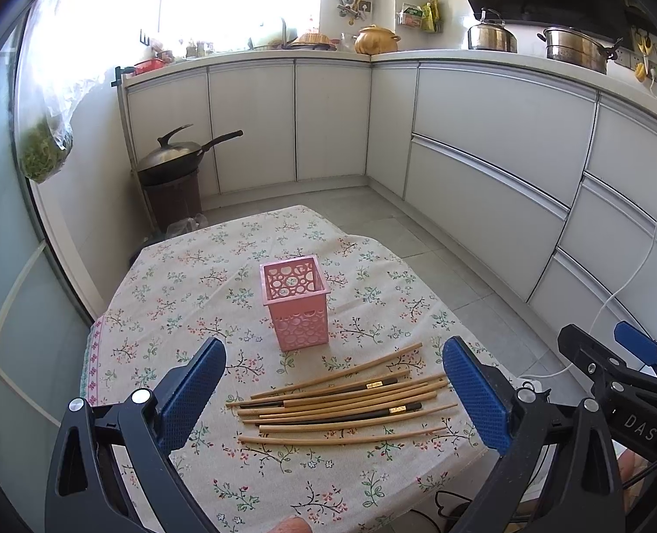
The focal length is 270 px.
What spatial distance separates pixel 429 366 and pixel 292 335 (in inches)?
7.58

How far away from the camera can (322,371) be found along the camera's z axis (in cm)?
33.1

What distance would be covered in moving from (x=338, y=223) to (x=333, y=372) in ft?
3.025

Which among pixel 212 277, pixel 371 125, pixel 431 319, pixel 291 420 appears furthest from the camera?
pixel 371 125

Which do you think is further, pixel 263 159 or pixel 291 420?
pixel 263 159

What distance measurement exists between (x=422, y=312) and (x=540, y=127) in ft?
1.963

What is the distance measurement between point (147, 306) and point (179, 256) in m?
0.144

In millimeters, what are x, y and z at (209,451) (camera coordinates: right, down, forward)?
(-139, 213, 233)

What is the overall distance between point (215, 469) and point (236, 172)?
1270 mm

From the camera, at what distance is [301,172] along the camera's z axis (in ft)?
4.448

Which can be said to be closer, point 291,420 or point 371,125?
point 291,420

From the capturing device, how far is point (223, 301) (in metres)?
0.427

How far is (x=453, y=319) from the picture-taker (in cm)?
39.7

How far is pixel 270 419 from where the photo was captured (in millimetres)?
272

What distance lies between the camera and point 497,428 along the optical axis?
60mm

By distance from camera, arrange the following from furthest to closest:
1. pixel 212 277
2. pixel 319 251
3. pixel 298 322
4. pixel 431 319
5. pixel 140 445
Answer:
pixel 319 251, pixel 212 277, pixel 431 319, pixel 298 322, pixel 140 445

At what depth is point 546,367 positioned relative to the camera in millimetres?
556

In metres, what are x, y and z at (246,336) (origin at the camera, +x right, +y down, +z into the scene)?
(-0.121, 0.103, 0.375)

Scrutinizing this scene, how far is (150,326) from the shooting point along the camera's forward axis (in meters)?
0.374

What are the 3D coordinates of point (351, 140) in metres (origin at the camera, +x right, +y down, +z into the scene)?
(0.118, -0.679, 1.329)

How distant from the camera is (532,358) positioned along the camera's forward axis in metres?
0.592

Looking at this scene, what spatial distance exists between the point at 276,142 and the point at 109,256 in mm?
917
